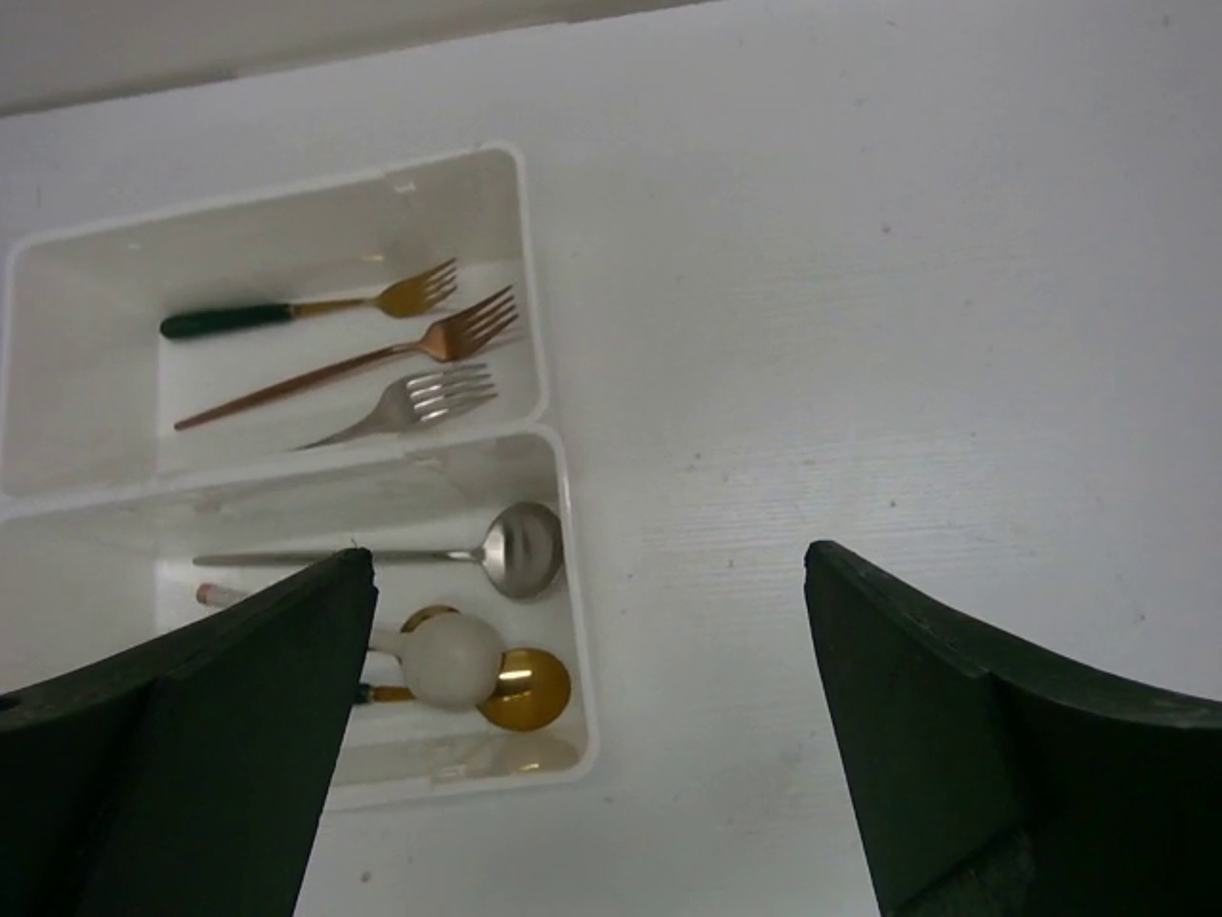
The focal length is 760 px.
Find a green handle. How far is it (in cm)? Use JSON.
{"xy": [201, 323], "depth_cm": 44.2}
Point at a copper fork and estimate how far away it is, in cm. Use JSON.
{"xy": [464, 333], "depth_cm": 42.5}
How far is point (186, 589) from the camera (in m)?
0.41
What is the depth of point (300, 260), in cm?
41.4
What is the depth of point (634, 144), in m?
0.45
